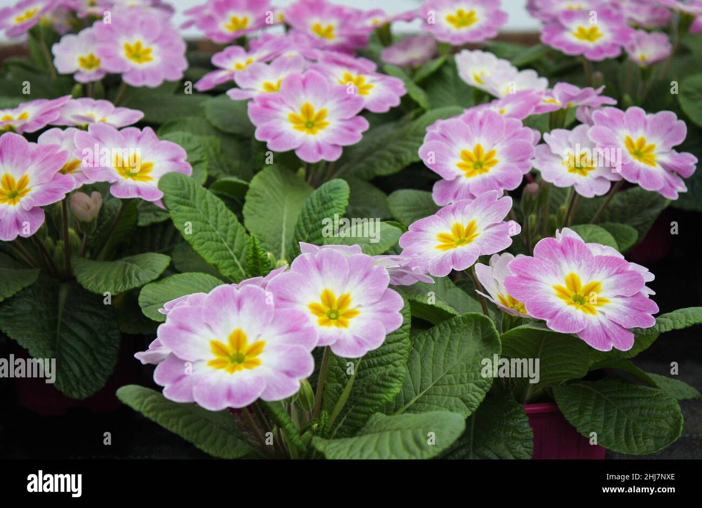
how far away is the pink plastic flower pot at column 558, row 435 from the hairy stem at column 321, row 382
[1] 0.200 m
[2] 0.287 m
[3] 0.140 m
[4] 0.098 m
3
how far away is the green leaf at column 397, row 437 from the flower stem at column 66, row 237
[1] 0.750 m
[2] 0.276 m
[3] 1.236 m
[4] 0.455 m
2
Let me know the length of the yellow flower center at column 236, row 353.
[1] 0.013 m
[2] 0.026 m
2
Depth-wise, which is further back, the flower stem at column 66, row 237 or the green leaf at column 397, row 437?
[1] the green leaf
[2] the flower stem
2
width of the flower stem at column 66, row 237?
0.003 m.
I'd like to know the width of the hairy stem at column 321, row 382.
0.004 m.
